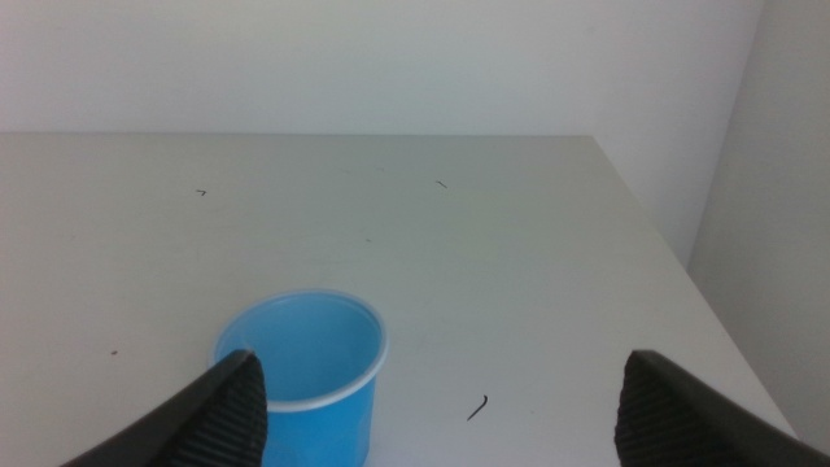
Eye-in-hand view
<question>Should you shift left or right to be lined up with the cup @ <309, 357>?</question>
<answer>left</answer>
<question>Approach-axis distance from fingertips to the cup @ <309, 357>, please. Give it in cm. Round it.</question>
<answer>14 cm</answer>
